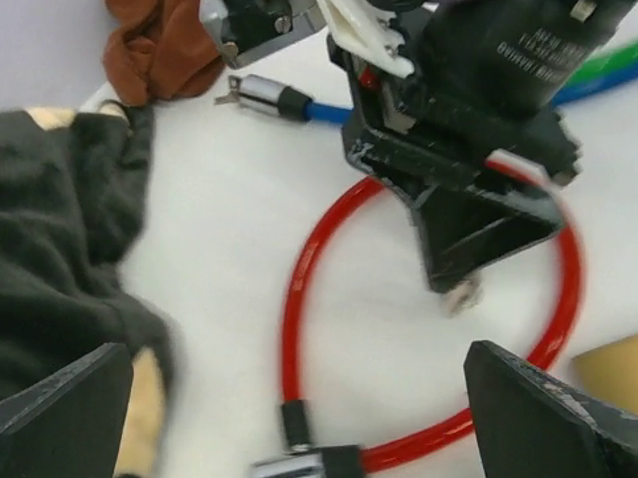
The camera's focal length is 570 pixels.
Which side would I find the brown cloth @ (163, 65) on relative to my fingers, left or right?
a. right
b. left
b
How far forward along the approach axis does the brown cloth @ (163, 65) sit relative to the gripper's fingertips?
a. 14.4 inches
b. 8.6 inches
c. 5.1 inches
a
